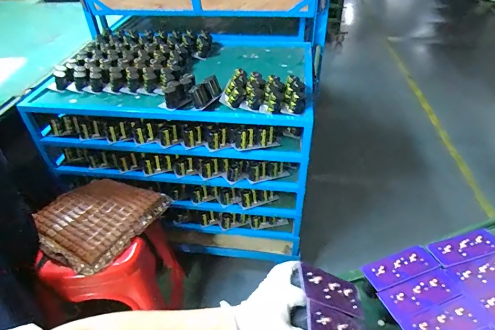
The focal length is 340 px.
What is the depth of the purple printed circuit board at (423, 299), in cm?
57.8
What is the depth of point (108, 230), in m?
0.925
